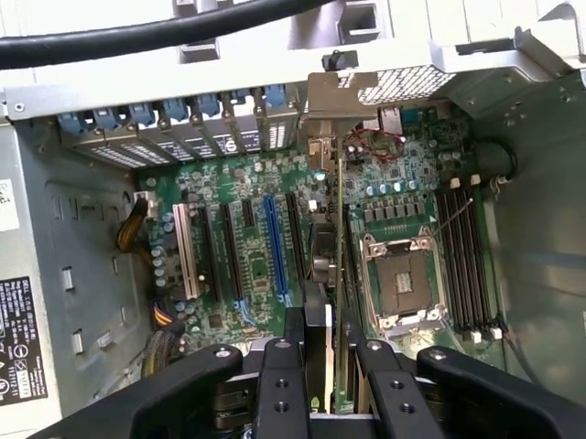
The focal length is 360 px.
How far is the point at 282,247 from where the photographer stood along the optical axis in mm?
341

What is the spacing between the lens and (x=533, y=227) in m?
0.291

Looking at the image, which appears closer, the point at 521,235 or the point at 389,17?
the point at 521,235

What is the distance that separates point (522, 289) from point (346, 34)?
0.945 feet

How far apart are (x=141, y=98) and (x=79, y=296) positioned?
0.421 ft

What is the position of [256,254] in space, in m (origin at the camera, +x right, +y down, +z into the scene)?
(-0.034, 0.029, 0.340)

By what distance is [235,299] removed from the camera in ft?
1.079

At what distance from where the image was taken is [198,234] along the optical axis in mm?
336

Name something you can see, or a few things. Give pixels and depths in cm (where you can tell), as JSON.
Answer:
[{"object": "CPU socket", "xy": [404, 284], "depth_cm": 34.6}, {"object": "gpu", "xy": [341, 264]}]

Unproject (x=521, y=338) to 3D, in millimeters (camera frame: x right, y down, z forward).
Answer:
(209, 105, 325)

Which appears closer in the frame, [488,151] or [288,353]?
[288,353]

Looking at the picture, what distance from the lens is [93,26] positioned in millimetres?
350

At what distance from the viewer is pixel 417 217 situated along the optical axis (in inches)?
13.70

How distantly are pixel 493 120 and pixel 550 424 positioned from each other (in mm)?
300

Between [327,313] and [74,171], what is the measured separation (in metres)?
0.198

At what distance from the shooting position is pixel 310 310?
13.9 centimetres

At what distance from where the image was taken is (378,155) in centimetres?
34.4

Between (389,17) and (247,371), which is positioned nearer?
(247,371)
